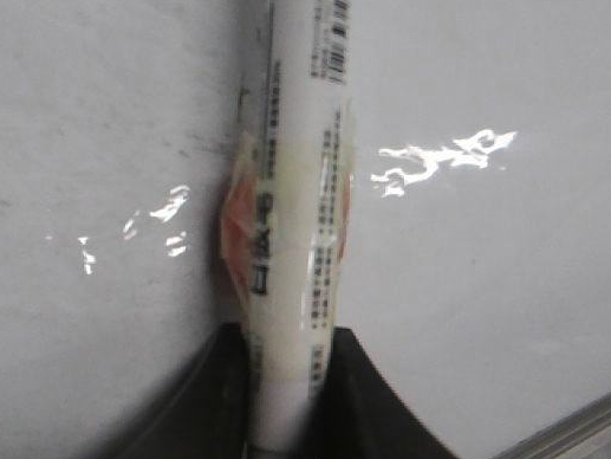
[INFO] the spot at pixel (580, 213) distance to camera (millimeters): 180
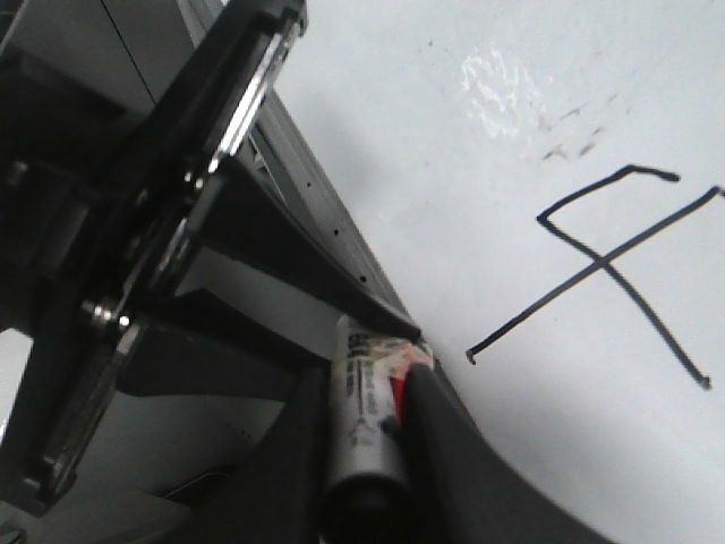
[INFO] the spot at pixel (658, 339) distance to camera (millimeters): 193
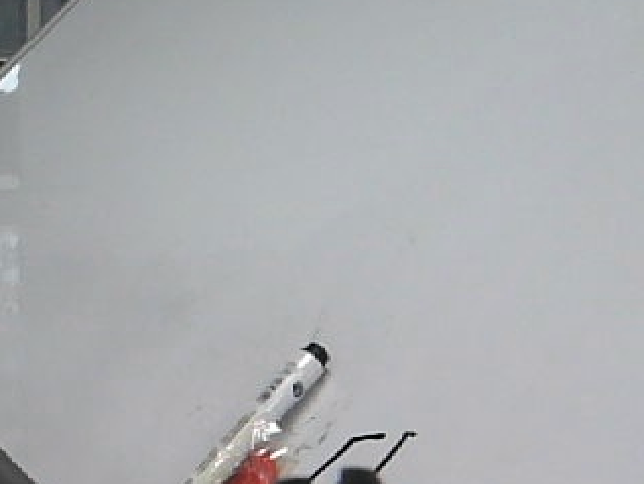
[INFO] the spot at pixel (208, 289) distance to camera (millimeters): 585
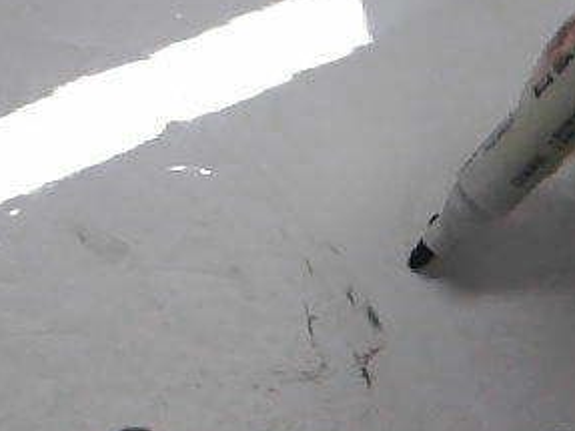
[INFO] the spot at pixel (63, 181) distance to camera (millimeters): 228
